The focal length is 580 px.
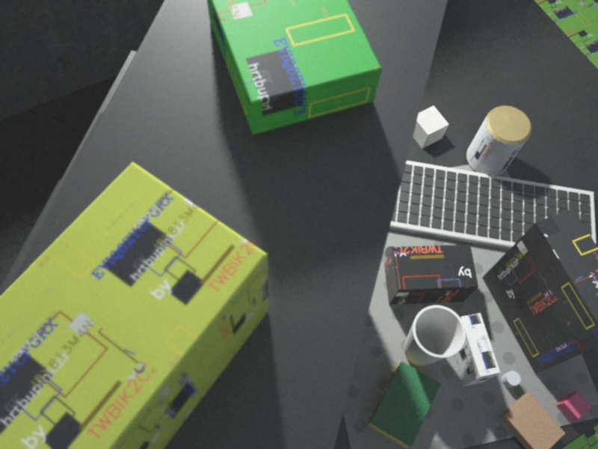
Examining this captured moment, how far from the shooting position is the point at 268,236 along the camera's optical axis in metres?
0.300

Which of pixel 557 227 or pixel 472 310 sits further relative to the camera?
pixel 472 310

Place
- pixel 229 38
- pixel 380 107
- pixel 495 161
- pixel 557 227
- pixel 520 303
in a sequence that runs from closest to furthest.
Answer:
pixel 229 38 → pixel 380 107 → pixel 557 227 → pixel 520 303 → pixel 495 161

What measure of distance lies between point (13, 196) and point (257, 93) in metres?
0.802

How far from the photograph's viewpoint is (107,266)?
0.211 metres

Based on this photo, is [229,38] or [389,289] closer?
[229,38]

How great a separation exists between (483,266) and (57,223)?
0.773 metres

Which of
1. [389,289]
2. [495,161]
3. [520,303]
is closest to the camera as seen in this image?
[520,303]

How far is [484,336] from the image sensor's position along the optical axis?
81.3 centimetres

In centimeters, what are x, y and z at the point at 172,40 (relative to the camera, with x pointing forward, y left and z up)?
(35.1, 7.7, 11.1)

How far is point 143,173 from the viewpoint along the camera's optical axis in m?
0.227

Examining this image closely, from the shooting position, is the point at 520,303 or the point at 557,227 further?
the point at 520,303

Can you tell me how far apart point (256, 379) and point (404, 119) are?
16.8cm

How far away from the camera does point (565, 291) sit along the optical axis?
730 mm

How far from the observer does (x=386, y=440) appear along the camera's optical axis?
82.4 centimetres

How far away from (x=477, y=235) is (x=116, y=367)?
83.2cm

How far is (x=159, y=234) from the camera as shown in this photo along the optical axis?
0.217 meters

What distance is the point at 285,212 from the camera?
30.6 centimetres

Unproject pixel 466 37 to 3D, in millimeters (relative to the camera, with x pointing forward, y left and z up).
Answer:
(1147, -332, 370)

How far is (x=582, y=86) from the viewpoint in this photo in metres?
1.107

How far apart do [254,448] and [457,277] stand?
0.646 meters

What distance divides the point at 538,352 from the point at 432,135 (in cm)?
39.5

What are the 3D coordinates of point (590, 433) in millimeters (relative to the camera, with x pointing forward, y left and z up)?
(1689, -850, -609)
